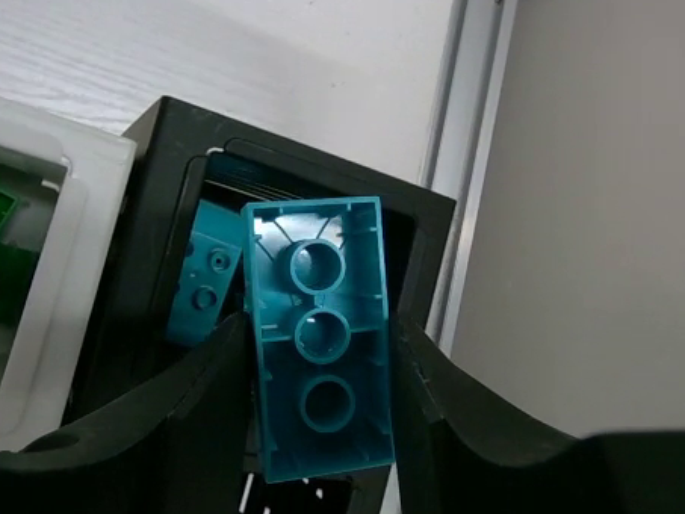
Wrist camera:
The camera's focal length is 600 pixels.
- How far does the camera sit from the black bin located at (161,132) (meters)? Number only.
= 0.167
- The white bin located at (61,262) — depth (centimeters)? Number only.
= 15.7
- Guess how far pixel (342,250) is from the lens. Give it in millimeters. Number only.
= 146
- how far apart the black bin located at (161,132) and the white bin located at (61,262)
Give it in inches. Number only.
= 1.7
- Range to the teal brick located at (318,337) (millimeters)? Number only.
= 140
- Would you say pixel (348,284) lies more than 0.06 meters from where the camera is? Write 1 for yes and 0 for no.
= 1
